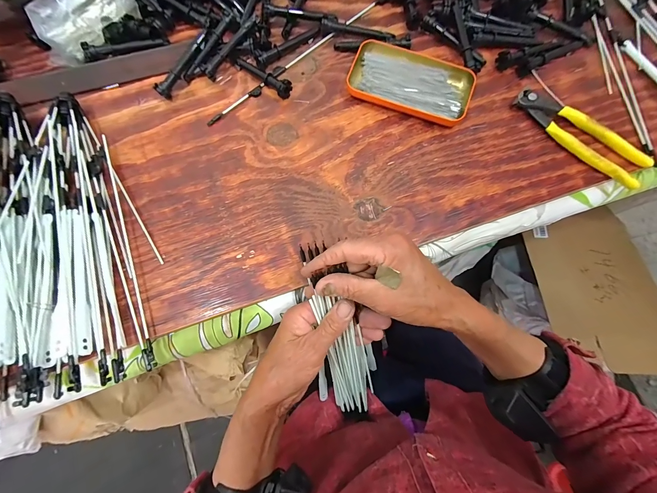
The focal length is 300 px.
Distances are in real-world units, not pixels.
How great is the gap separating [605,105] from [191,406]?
38.58 inches

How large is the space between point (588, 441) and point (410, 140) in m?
0.350

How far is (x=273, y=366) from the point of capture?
0.880 feet

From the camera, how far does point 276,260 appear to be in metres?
0.324

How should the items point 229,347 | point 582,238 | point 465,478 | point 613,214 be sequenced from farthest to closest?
point 613,214 > point 582,238 > point 229,347 > point 465,478

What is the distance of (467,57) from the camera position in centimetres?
36.7

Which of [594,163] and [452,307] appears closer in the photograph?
[452,307]

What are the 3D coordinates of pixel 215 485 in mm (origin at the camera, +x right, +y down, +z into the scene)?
(-104, 221, 275)

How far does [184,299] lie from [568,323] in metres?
0.810

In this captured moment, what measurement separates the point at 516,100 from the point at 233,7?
374 millimetres

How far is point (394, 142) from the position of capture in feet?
1.177

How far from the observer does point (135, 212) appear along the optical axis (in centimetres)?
33.2

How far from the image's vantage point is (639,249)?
878 mm

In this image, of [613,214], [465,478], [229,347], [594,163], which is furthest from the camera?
[613,214]

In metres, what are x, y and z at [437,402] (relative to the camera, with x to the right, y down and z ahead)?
(0.146, 0.209, 0.398)

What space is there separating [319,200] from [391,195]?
0.272 ft

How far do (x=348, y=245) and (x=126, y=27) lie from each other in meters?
0.397

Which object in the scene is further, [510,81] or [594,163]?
[510,81]

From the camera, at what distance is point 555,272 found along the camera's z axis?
0.724 metres

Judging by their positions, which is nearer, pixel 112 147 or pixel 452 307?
pixel 452 307

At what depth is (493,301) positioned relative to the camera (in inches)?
36.09

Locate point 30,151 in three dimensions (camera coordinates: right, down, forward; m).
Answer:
(-0.317, -0.102, 0.317)

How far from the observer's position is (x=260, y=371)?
0.277 m
